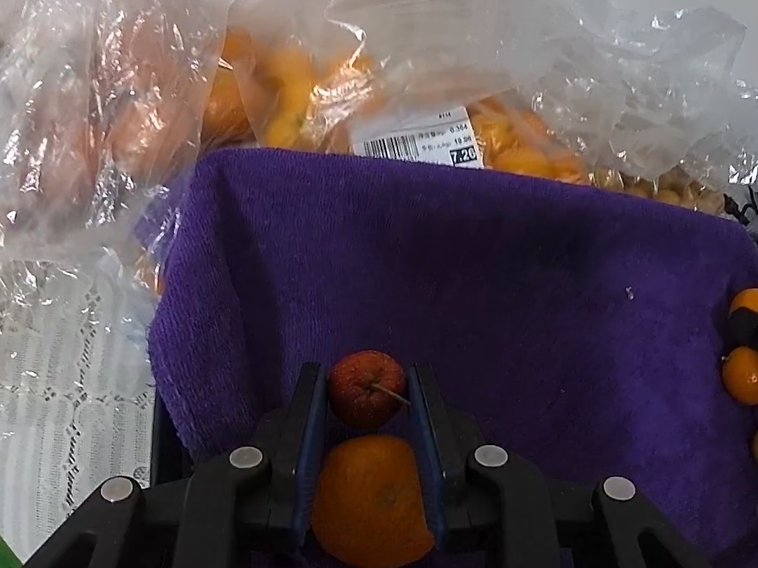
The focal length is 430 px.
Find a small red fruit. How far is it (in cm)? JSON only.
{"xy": [366, 388], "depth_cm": 11.2}
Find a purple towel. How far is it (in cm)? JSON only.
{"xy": [567, 316], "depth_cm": 17.3}
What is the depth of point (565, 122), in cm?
19.8
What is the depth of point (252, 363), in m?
0.13
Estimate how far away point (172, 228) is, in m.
0.13
